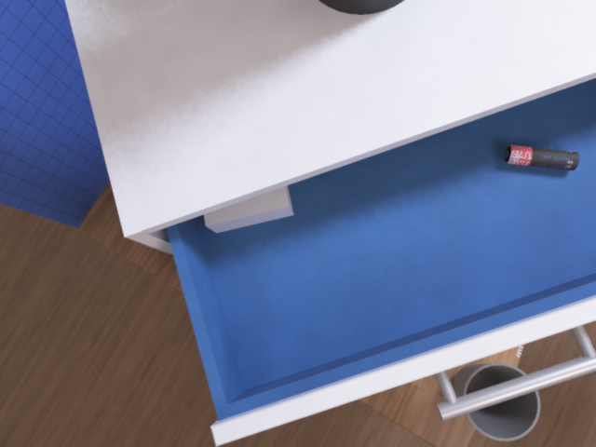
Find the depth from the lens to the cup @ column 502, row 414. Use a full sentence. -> The cup @ column 502, row 414 is at a depth of 625 mm.
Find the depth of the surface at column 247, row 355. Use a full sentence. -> The surface at column 247, row 355 is at a depth of 361 mm.
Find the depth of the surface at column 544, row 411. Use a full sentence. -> The surface at column 544, row 411 is at a depth of 1238 mm.
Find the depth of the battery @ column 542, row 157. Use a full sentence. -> The battery @ column 542, row 157 is at a depth of 354 mm.
